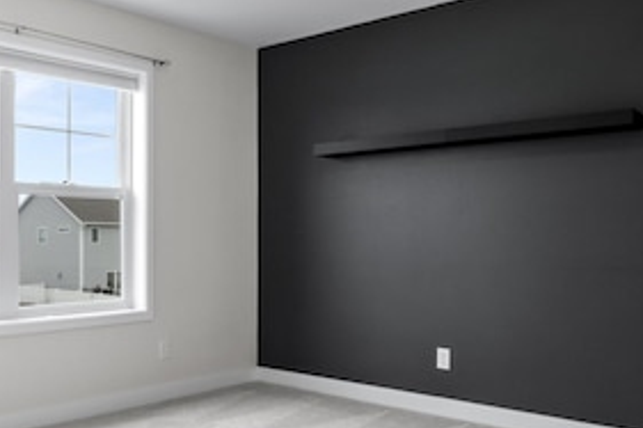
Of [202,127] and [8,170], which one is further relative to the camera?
[202,127]

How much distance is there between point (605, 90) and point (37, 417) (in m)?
3.62

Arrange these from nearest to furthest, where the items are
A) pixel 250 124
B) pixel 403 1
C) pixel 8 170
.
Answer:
pixel 8 170 < pixel 403 1 < pixel 250 124

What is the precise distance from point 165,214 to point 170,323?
29.8 inches

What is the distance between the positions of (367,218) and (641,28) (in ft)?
6.05

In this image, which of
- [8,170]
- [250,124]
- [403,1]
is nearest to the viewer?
[8,170]

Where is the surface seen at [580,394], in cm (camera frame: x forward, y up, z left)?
(432, -100, -137)

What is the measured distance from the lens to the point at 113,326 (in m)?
4.39

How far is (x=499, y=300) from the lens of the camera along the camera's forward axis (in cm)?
456

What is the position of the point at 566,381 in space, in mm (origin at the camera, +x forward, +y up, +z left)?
(4351, -940, -1311)

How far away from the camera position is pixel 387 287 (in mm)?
4934

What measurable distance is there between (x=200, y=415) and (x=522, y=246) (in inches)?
84.8

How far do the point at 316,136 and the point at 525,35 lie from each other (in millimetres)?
1470

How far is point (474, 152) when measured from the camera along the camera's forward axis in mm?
4678

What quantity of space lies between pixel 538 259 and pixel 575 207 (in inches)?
13.8

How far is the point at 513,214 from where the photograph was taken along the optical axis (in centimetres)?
455

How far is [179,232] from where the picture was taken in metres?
4.90

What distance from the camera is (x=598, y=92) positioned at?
4.34m

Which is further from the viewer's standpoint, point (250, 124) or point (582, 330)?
point (250, 124)

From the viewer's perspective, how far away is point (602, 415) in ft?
13.9

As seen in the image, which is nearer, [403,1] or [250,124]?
[403,1]

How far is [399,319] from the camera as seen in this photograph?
4.87 m

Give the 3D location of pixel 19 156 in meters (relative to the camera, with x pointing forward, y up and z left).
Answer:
(4.00, 0.35, 1.78)
